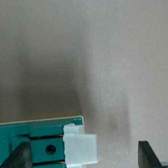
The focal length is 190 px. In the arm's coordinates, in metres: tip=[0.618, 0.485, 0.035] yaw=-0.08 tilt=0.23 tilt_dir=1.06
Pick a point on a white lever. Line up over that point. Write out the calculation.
White lever: at (80, 150)
Where the gripper would land: (84, 149)
Gap right in the picture ≈ -0.003 m
Gap up in the picture ≈ 0.003 m
Picture right, in the arm's axes = (cos(yaw), sin(yaw)) = (cos(-0.08), sin(-0.08)) = (0.997, -0.080)
Picture up, in the arm's axes = (-sin(yaw), cos(yaw)) = (0.080, 0.997)
Move = gap right × picture right + gap up × picture up = -0.003 × (0.997, -0.080) + 0.003 × (0.080, 0.997) = (-0.003, 0.003) m
Goal = tip + move = (0.618, 0.485) + (-0.003, 0.003) = (0.615, 0.488) m
Length of the move = √((-0.003)² + 0.003²) = 0.004 m
Lined up before the move (within 0.02 m)? 0.004 < 0.02, so yes
